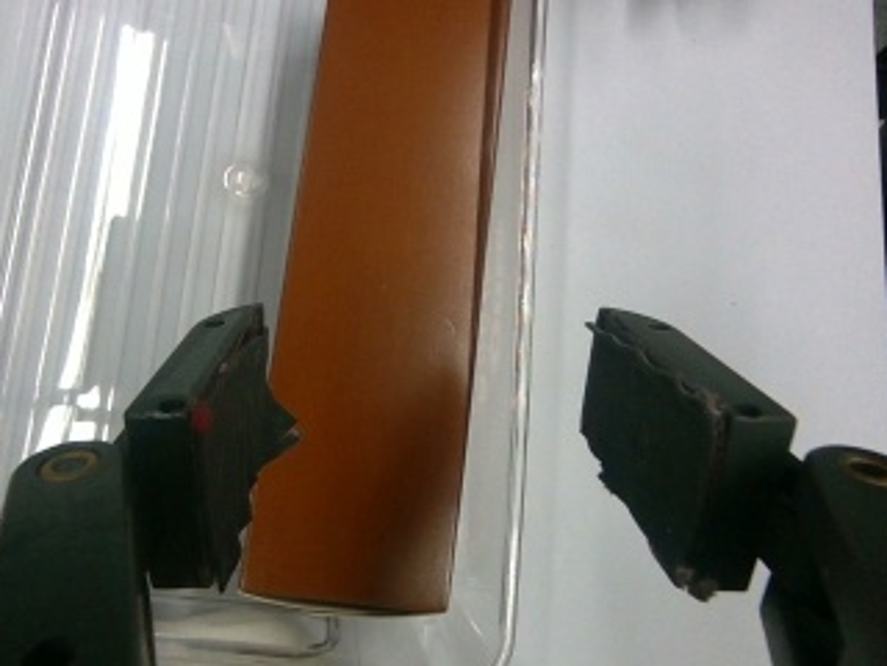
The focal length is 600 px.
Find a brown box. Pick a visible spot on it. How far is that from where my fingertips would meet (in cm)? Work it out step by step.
Where the fingertips would meet: at (427, 344), depth ≈ 11.2 cm
Brown box: at (350, 542), depth ≈ 13.7 cm
Ahead = object depth - fingertip depth = 13.7 - 11.2 = 2.5 cm
Right of the fingertips ≈ -1.5 cm
Down from the fingertips ≈ 4.5 cm
Straight-line distance = √(ahead² + right² + down²) = √(2.5² + (-1.5)² + 4.5²) = 5.4 cm
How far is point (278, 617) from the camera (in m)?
0.19
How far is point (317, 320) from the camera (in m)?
0.14
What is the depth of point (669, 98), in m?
0.22
